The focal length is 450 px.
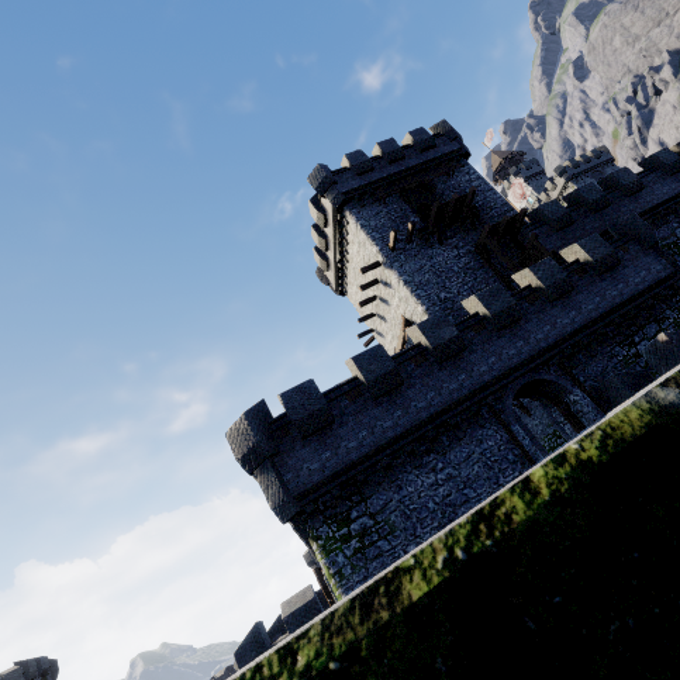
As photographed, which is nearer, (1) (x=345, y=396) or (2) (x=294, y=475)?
(2) (x=294, y=475)

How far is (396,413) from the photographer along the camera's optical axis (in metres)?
16.7

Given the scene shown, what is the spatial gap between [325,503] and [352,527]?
120cm

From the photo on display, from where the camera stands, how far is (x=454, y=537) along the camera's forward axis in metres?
0.72

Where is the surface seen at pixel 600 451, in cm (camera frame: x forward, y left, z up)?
(75, -45, -19)

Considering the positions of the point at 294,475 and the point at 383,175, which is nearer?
the point at 294,475

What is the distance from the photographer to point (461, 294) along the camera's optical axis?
999 inches

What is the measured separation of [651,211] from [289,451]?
25.3m

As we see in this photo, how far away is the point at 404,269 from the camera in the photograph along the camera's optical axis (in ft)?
86.2

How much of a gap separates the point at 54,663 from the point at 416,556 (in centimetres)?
7039

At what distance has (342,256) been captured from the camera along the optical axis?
32.9m

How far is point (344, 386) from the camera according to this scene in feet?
57.0

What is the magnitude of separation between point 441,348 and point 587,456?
1714 cm

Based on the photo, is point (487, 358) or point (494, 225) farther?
point (494, 225)

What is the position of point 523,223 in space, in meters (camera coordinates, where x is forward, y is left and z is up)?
(25.93, -10.93, 6.98)

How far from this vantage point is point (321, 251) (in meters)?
35.7

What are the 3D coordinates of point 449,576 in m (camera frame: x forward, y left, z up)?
(0.66, -0.16, -0.35)

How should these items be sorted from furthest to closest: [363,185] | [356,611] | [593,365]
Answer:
[363,185], [593,365], [356,611]

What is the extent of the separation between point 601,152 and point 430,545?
290ft

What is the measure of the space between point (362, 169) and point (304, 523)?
22.3 m

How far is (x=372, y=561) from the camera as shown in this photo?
1482 cm

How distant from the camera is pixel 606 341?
18463 millimetres

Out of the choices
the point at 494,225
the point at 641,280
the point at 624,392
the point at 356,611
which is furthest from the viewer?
the point at 494,225
